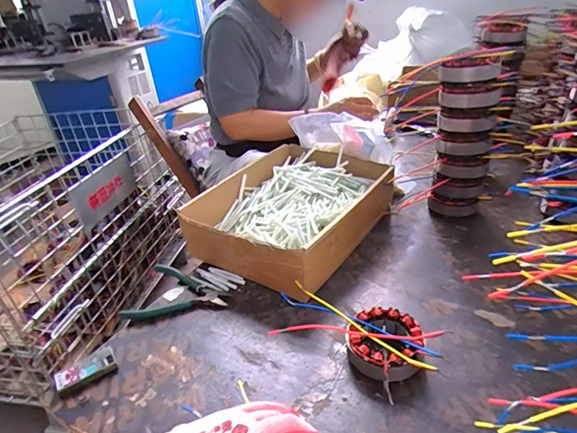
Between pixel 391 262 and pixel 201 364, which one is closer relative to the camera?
pixel 201 364

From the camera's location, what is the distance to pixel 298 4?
3.382 feet

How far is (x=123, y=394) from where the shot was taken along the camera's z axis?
460 mm

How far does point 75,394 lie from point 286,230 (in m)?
0.343

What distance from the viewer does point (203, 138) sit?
126.6cm

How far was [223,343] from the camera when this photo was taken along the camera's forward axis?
1.685 feet

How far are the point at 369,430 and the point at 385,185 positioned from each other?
401 millimetres

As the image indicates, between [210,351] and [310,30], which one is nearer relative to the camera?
[210,351]

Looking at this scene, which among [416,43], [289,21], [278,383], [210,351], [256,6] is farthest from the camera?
[416,43]

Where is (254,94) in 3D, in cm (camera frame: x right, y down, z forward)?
(-8.4, -30.3, 100.0)

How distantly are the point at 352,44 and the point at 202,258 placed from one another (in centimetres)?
77.8

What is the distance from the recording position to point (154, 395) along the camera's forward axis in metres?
0.455

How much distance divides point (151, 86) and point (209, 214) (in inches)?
59.81

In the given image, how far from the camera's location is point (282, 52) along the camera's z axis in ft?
3.349

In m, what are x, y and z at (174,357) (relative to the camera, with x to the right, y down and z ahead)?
(-0.141, 0.175, 0.499)

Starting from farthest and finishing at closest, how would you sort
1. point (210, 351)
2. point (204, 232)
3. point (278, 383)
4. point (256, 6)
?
point (256, 6) > point (204, 232) > point (210, 351) > point (278, 383)

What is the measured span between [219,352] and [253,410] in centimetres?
15.1

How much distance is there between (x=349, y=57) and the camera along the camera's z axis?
3.699 feet

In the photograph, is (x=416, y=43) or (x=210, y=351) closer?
(x=210, y=351)

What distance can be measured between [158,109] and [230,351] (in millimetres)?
964

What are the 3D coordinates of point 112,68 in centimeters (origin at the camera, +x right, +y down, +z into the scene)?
(-76.2, -64.2, 174.8)

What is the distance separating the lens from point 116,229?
1157 mm

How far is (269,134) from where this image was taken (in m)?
1.050
